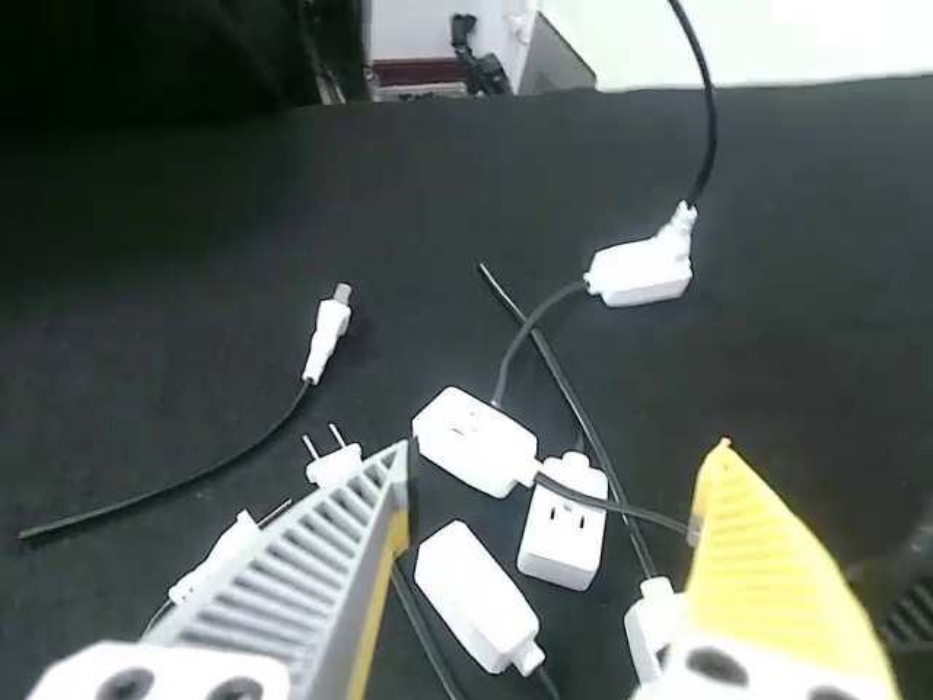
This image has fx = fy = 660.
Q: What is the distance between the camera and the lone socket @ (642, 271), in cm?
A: 35.2
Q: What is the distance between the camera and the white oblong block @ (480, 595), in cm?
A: 23.4
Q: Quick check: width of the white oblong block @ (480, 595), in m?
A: 0.029
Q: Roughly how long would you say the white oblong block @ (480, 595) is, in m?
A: 0.056
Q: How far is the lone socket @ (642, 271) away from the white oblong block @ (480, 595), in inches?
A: 7.7
